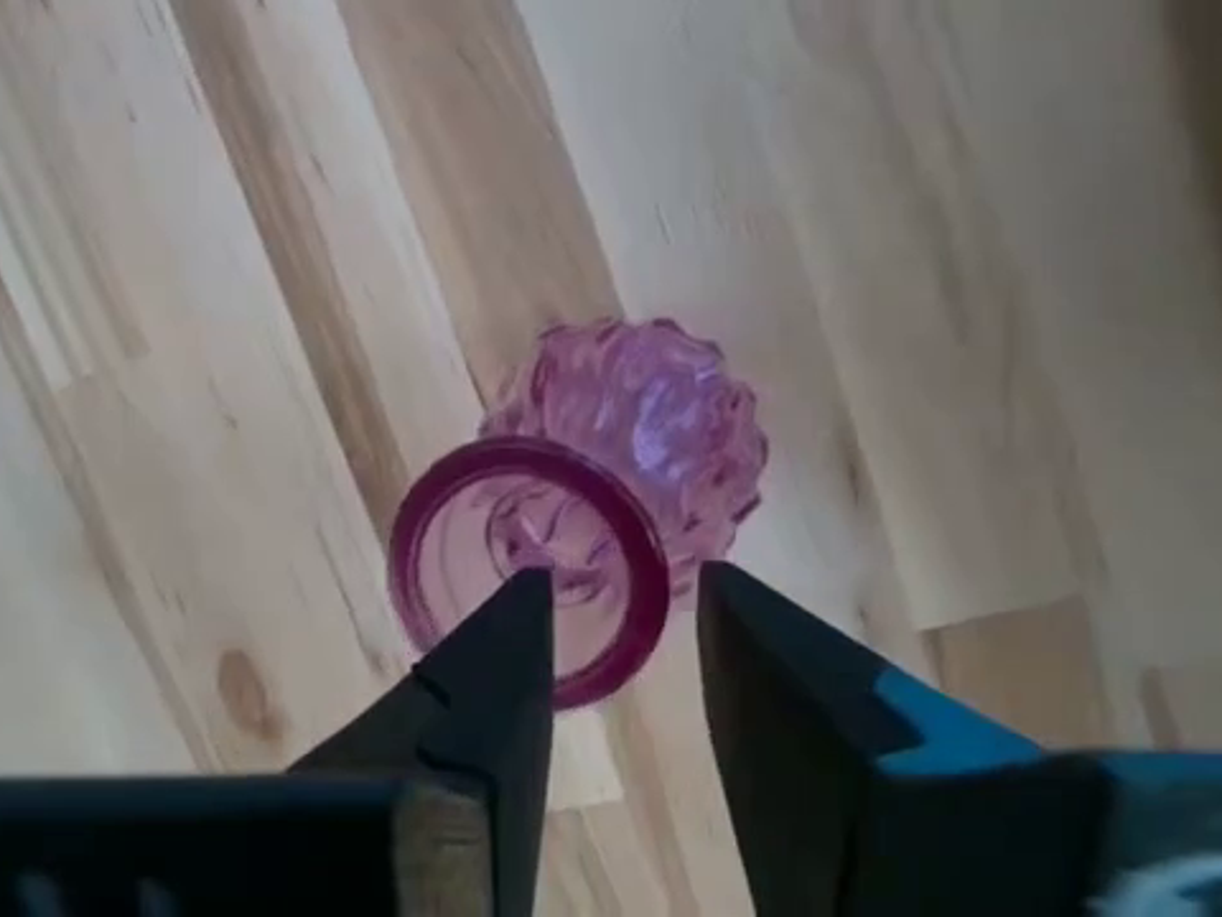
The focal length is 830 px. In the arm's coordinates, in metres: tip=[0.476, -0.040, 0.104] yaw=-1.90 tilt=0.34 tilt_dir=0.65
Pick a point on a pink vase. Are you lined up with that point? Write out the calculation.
Pink vase: pixel (596, 487)
Spot straight below the gripper: (631, 594)
Error right in the picture ~ -0.006 m
Error up in the picture ~ 0.014 m
Picture right, in the arm's axes = (cos(yaw), sin(yaw)) = (cos(-1.90), sin(-1.90)) = (-0.323, -0.946)
Picture up, in the arm's axes = (-sin(yaw), cos(yaw)) = (0.946, -0.323)
Move = error right * picture right + error up * picture up = -0.006 * (-0.323, -0.946) + 0.014 * (0.946, -0.323) = (0.015, 0.001) m
Target = tip + move = (0.476, -0.040) + (0.015, 0.001) = (0.491, -0.039) m
Distance to move = sqrt(0.015**2 + 0.001**2) = 0.015 m
Lined up (within 0.02 m)? 0.015 < 0.02, so yes
